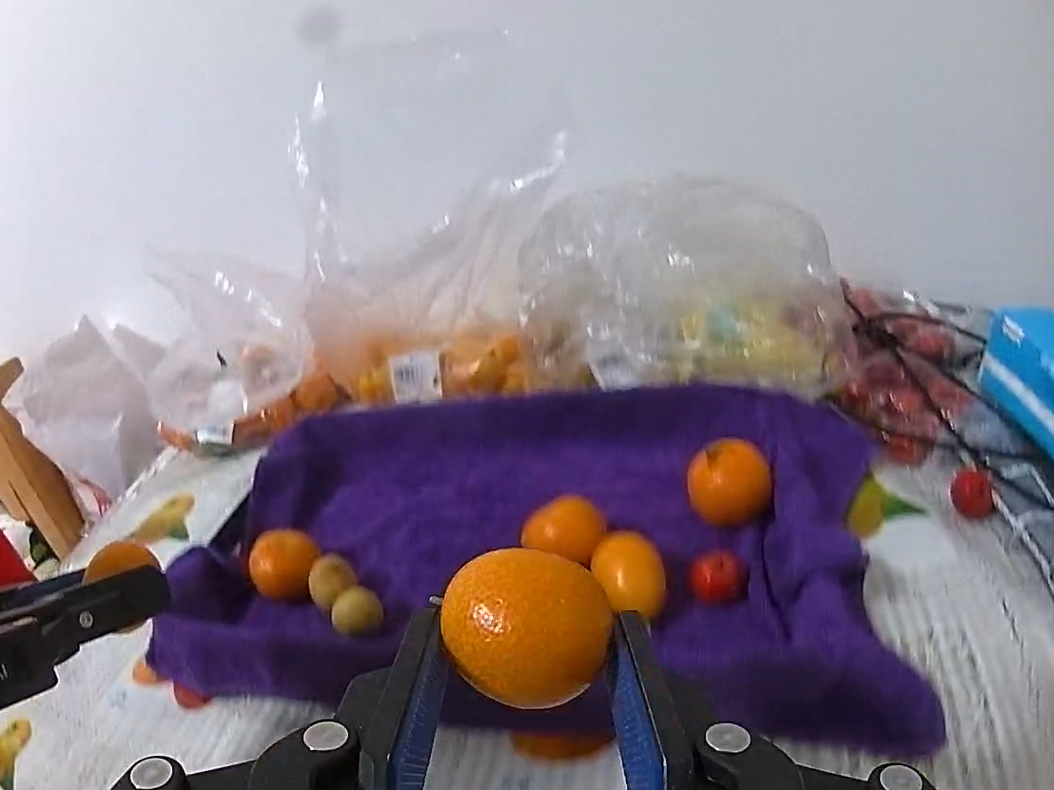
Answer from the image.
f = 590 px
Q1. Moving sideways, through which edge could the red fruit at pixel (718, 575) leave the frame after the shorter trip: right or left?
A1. Right

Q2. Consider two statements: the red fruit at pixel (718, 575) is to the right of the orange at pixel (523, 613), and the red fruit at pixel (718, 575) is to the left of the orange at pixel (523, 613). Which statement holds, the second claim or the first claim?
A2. The first claim

